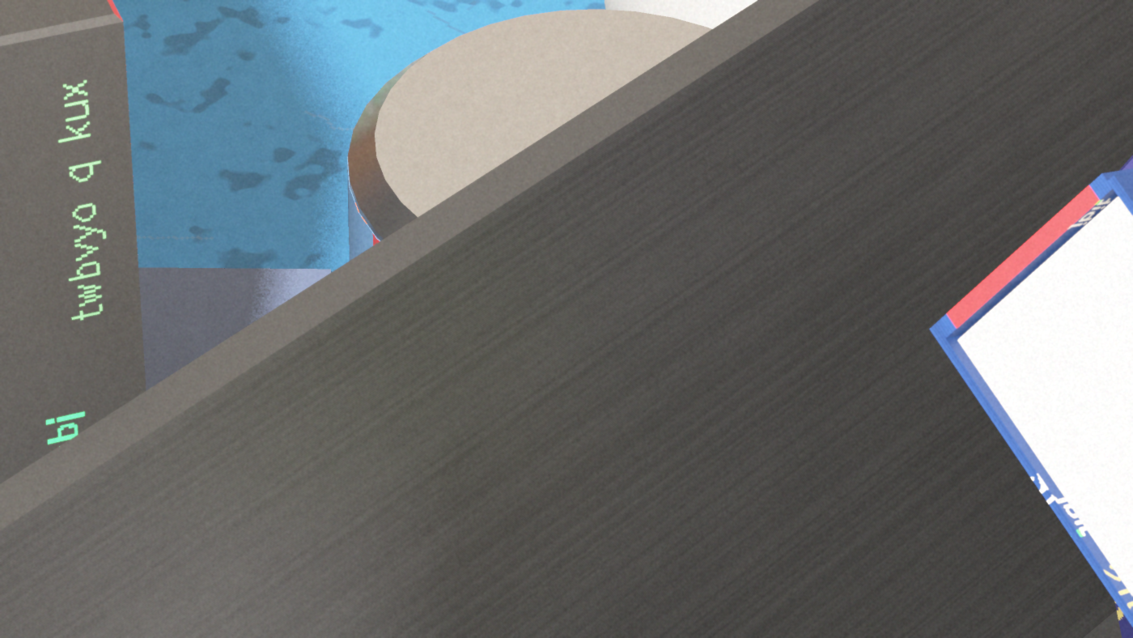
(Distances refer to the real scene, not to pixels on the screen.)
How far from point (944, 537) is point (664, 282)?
0.365 ft

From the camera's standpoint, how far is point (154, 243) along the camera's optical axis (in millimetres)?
779

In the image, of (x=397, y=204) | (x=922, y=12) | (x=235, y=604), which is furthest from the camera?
(x=397, y=204)

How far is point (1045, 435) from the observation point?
0.46m

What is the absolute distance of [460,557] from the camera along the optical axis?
53.6 centimetres

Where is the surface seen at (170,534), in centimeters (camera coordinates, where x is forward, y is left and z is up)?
(48.6, 4.5, -2.5)

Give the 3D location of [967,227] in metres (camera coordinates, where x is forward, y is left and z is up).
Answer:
(0.601, -0.057, 0.013)

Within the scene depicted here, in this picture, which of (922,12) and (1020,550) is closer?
(922,12)

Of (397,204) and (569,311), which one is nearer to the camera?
(569,311)

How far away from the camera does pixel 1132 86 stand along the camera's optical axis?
621 mm

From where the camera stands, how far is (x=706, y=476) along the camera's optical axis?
575mm

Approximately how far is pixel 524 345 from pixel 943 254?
95 mm

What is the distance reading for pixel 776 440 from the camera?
58.6 cm

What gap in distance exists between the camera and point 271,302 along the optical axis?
2.185 ft

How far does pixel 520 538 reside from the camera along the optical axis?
0.55 metres

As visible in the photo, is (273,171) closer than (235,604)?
No

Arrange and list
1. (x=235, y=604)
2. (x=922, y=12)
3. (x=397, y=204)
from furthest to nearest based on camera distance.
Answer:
(x=397, y=204), (x=922, y=12), (x=235, y=604)

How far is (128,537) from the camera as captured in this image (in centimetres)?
48.0

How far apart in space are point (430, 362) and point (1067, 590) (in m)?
0.20

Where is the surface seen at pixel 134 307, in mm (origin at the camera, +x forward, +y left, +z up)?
(516, 53, 1)

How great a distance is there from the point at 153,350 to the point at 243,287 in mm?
20

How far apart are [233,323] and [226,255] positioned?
0.12m

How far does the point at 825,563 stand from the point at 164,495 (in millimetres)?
157
